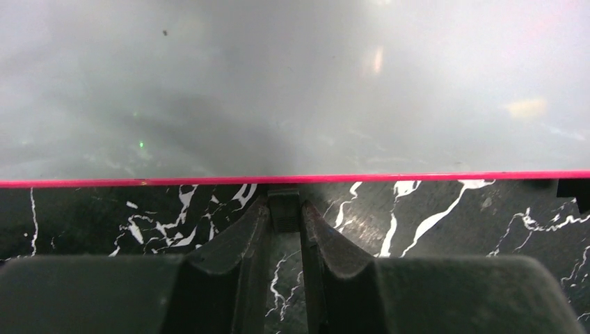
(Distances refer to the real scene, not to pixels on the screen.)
[INFO] the spot at x=377, y=76 → the spot at x=404, y=69 length: 14 mm
[INFO] depth reading for the spot at x=560, y=261: 175 mm
[INFO] closer to viewer the spot at x=377, y=76 vs the spot at x=264, y=290: the spot at x=264, y=290
[INFO] the spot at x=467, y=74 range from camera: 149 mm
[INFO] range to the spot at x=556, y=202: 166 mm
[INFO] depth reading for the spot at x=245, y=111: 152 mm
